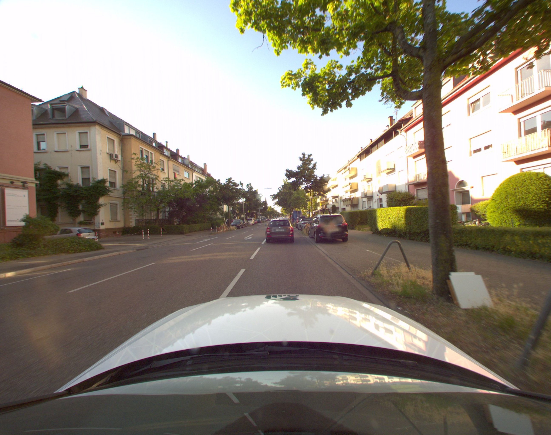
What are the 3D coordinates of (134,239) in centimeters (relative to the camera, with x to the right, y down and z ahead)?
(-1355, 218, 1934)

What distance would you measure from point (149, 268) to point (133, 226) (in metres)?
21.4

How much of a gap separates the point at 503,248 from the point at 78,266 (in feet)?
49.8

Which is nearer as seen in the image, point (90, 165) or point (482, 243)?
point (482, 243)

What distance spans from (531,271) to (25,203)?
86.5ft

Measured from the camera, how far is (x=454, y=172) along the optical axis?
1682 centimetres

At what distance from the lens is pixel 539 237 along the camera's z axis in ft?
18.3

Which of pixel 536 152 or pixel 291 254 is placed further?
pixel 536 152

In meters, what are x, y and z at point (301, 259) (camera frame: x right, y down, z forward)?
(0.81, 1.53, 7.37)

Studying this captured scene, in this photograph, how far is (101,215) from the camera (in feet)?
70.4

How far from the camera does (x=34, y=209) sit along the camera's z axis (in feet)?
51.7

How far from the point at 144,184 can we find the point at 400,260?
98.4 feet

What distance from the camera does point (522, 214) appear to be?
9971 mm

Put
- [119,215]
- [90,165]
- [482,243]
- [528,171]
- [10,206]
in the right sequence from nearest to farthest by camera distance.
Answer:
[482,243] < [528,171] < [10,206] < [90,165] < [119,215]

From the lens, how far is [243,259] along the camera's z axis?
24.7 feet

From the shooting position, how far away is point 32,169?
15.7 meters

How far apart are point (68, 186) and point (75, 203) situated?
5.87 ft

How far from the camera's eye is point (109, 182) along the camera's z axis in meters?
23.1

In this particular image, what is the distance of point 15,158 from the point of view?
1479 centimetres

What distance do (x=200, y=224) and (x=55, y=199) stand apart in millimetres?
14347

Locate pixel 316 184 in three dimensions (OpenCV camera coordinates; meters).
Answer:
(3.20, -2.67, 17.75)

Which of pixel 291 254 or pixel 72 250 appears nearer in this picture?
pixel 291 254

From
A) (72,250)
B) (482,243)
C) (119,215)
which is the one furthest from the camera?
(119,215)
